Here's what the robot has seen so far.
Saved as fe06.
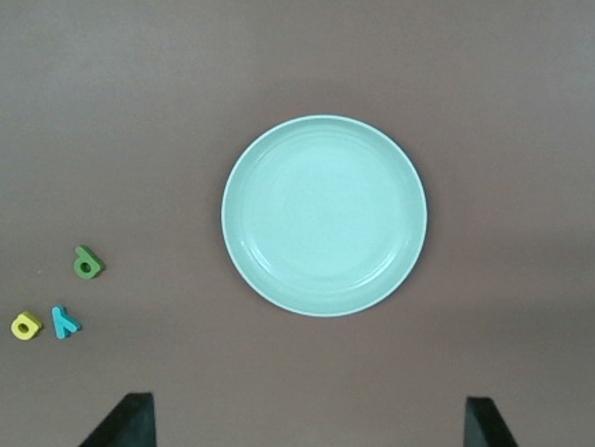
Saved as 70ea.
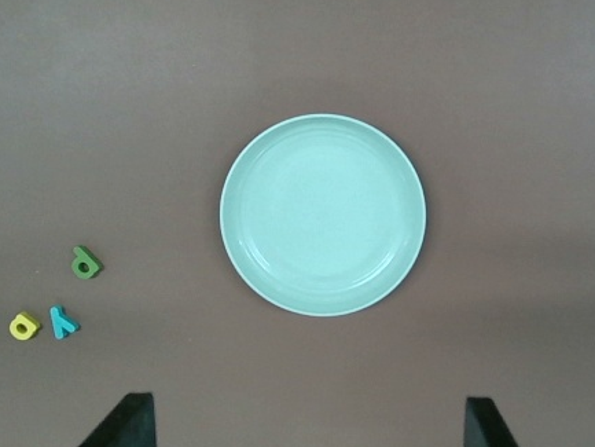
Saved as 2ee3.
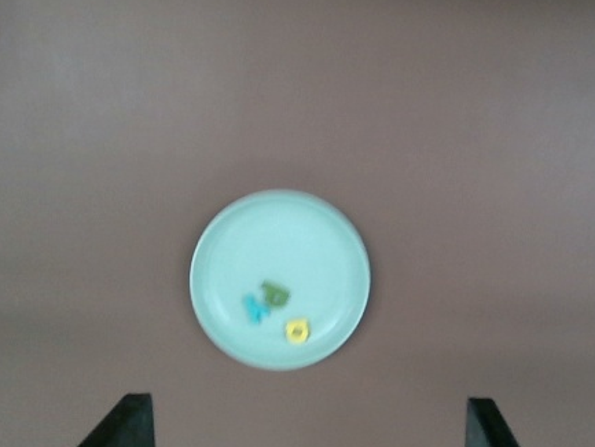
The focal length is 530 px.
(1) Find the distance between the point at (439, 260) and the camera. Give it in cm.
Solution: 60.6
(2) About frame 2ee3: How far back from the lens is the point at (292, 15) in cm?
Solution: 58.6
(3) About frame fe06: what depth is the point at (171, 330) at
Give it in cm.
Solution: 57.7
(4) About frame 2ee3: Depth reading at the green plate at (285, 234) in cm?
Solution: 60.5
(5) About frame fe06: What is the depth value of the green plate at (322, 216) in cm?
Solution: 53.1
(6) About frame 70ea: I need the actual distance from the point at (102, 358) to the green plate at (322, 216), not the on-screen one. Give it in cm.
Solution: 28.3
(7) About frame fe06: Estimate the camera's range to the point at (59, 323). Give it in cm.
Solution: 58.0
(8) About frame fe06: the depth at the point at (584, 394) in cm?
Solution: 54.5
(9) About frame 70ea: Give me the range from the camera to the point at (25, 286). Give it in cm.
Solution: 58.2
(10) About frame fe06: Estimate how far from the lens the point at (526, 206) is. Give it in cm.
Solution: 51.4
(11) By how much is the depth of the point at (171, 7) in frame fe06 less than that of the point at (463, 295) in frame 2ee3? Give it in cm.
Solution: 9.6
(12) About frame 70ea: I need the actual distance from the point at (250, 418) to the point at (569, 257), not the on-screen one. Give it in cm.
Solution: 37.8
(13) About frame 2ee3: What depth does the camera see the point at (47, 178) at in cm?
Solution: 62.2
